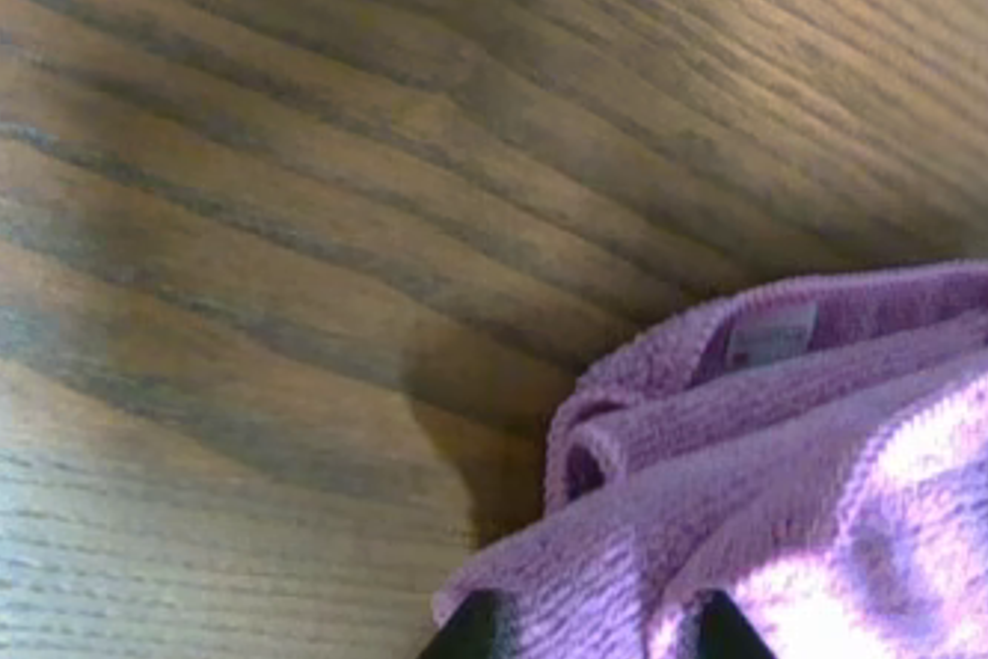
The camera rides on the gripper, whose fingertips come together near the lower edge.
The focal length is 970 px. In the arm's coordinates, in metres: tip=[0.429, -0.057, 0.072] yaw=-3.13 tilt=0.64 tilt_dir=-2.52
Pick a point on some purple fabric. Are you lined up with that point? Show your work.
Purple fabric: pixel (873, 482)
Where the gripper would land if lowered vertically: (335, 447)
Error right in the image ≈ 0.073 m
Error up in the image ≈ -0.003 m
Image right, in the arm's axes = (cos(yaw), sin(yaw)) = (cos(-3.13), sin(-3.13)) = (-1.000, -0.012)
Image up, in the arm's axes = (-sin(yaw), cos(yaw)) = (0.012, -1.000)
Move = error right · image right + error up · image up = 0.073 · (-1.000, -0.012) + (-0.003) · (0.012, -1.000) = (-0.073, 0.002) m
New position = tip + move = (0.429, -0.057) + (-0.073, 0.002) = (0.356, -0.055) m
Distance to move = √((-0.073)² + 0.002²) = 0.073 m
Lined up (within 0.02 m)? 0.073 ≥ 0.02, so no
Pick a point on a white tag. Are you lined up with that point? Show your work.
White tag: pixel (769, 336)
Where the gripper would land if lowered vertically: (335, 447)
Error right in the image ≈ 0.086 m
Error up in the image ≈ 0.015 m
Image right, in the arm's axes = (cos(yaw), sin(yaw)) = (cos(-3.13), sin(-3.13)) = (-1.000, -0.012)
Image up, in the arm's axes = (-sin(yaw), cos(yaw)) = (0.012, -1.000)
Move = error right · image right + error up · image up = 0.086 · (-1.000, -0.012) + 0.015 · (0.012, -1.000) = (-0.086, -0.016) m
New position = tip + move = (0.429, -0.057) + (-0.086, -0.016) = (0.343, -0.073) m
Distance to move = √((-0.086)² + (-0.016)²) = 0.087 m
Lined up (within 0.02 m)? 0.087 ≥ 0.02, so no
